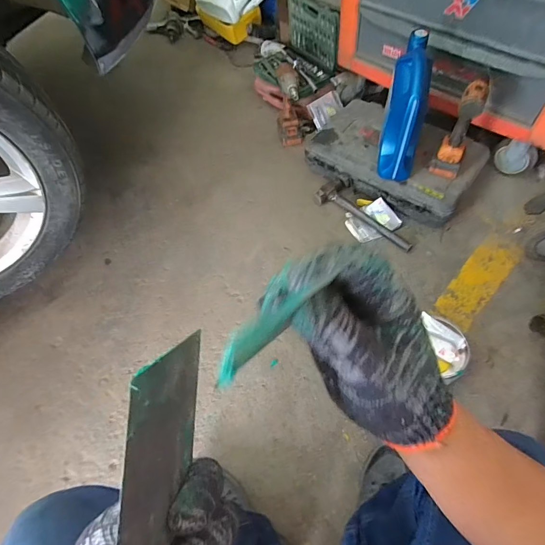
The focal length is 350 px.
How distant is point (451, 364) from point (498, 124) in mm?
728

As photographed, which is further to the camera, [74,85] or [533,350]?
[74,85]

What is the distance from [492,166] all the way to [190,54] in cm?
130.9

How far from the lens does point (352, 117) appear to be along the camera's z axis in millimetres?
1163

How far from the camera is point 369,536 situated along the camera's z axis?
1.756 feet

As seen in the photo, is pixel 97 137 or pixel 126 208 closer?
pixel 126 208

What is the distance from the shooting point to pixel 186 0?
1549 mm

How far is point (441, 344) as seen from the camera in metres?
0.75

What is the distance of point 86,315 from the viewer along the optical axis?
3.175 feet

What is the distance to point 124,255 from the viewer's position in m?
1.06

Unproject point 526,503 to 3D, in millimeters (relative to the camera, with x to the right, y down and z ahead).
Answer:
(164, 149, 222)

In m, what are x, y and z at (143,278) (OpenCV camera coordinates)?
(-0.371, 0.017, 1.022)

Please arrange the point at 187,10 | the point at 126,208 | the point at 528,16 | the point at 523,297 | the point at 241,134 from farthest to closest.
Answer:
1. the point at 187,10
2. the point at 241,134
3. the point at 126,208
4. the point at 523,297
5. the point at 528,16

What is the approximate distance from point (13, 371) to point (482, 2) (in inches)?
56.19

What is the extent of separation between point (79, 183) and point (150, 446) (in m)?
0.76

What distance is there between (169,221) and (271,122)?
566 mm

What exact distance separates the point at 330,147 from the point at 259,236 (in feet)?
1.16

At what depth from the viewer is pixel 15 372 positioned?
2.897ft

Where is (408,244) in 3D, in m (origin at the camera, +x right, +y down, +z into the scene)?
(0.386, -0.080, 0.987)

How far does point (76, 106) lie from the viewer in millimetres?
1396

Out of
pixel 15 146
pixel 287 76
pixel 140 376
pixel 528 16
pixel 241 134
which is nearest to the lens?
pixel 140 376

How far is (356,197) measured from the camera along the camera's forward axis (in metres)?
1.10

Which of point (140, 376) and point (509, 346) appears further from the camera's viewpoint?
point (509, 346)
